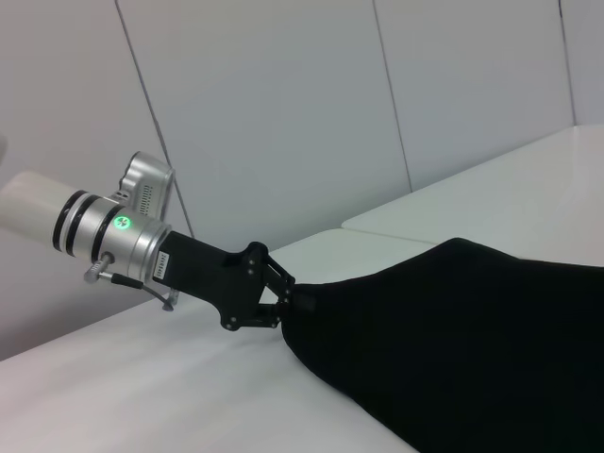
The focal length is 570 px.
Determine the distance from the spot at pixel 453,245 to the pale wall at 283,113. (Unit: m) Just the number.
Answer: 0.378
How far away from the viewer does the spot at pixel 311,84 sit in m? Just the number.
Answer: 0.913
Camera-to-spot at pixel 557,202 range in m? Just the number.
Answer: 0.732
